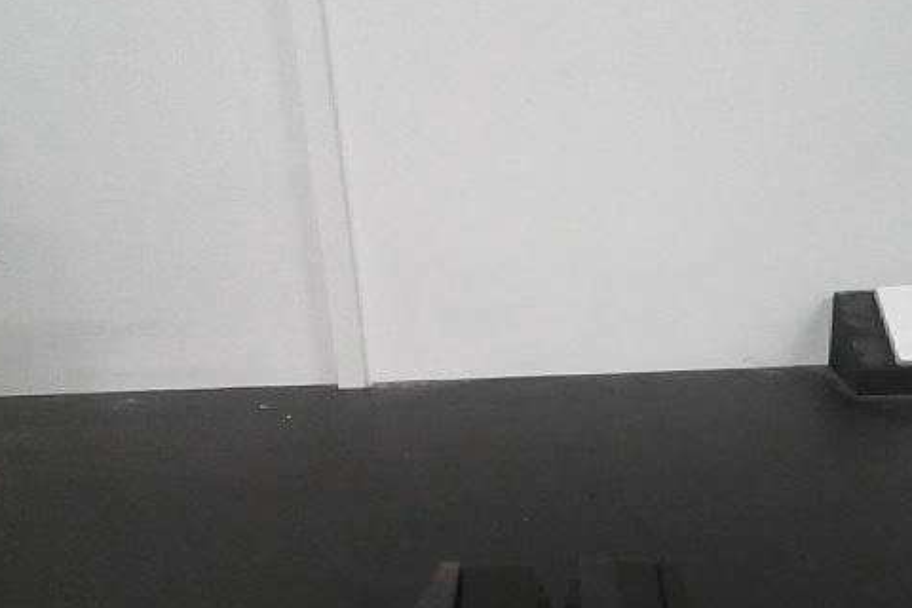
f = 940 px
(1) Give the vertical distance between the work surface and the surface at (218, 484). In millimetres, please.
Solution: 0 mm
